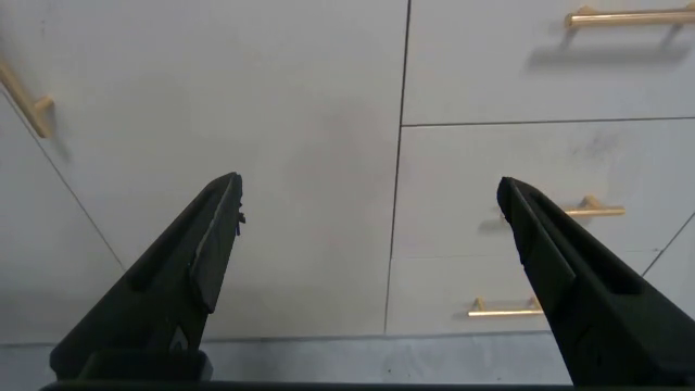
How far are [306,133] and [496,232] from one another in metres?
0.28

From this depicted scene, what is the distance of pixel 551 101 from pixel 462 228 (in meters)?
0.18

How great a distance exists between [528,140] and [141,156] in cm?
40.7

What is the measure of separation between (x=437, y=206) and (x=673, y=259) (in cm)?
40.3

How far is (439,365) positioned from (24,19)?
2.409 ft

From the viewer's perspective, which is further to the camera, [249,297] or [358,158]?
[249,297]

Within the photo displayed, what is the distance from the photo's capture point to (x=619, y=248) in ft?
1.67

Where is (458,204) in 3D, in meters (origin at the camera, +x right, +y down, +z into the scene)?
(0.132, 0.011, 0.427)

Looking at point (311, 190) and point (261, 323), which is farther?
point (261, 323)

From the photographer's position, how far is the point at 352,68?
1.036 feet

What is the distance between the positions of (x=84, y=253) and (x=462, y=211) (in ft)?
1.65

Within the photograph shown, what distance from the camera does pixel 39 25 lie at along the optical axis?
28.9 cm

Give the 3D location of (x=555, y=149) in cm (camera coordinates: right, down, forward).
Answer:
(22.3, -5.0, 38.4)

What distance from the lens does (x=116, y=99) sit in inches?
13.10

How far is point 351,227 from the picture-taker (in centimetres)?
44.6

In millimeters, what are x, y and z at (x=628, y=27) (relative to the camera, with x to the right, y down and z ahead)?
(239, -144, 305)

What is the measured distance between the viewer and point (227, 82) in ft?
1.06

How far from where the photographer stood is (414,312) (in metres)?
0.57

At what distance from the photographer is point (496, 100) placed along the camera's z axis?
342 mm

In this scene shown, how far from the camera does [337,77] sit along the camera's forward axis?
321mm

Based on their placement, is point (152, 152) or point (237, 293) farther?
point (237, 293)
